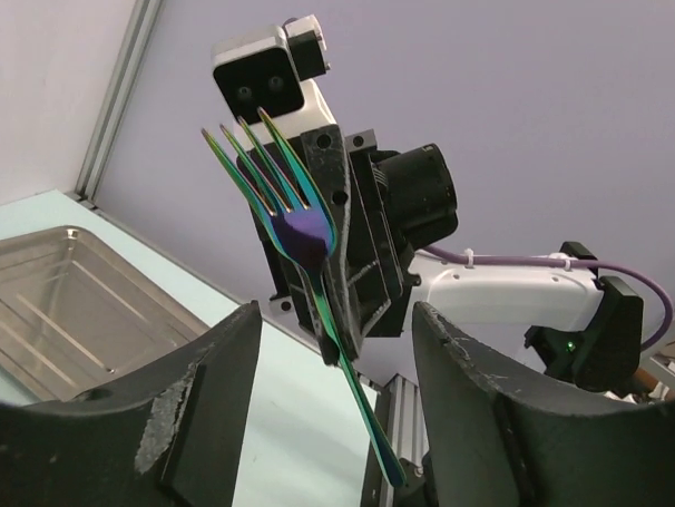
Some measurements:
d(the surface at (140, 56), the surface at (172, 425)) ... 0.834 m
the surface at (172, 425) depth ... 0.072 m
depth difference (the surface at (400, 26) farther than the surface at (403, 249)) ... 0.345 m
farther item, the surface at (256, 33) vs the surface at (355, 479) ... the surface at (355, 479)
